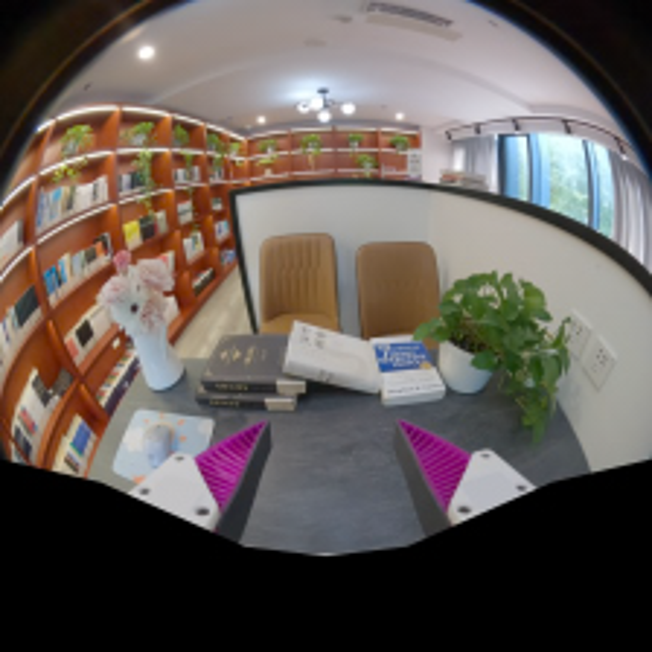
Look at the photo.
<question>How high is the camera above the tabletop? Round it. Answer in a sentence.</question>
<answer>It's 43 cm up.</answer>
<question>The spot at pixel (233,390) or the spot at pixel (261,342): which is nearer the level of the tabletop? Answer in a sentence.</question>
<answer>The spot at pixel (233,390) is lower.</answer>
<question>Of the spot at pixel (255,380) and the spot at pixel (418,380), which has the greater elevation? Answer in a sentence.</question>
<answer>It's the spot at pixel (255,380).</answer>
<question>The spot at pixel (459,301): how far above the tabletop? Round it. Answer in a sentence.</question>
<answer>It's 22 cm up.</answer>
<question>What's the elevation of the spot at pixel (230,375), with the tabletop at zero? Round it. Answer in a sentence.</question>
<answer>Its height is 7 cm.</answer>
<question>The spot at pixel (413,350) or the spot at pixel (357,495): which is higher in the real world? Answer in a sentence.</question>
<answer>The spot at pixel (413,350) is higher.</answer>
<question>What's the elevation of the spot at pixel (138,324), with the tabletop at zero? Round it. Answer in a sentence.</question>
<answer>Its height is 22 cm.</answer>
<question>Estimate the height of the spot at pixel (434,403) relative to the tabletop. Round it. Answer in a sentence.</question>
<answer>It's 0 cm up.</answer>
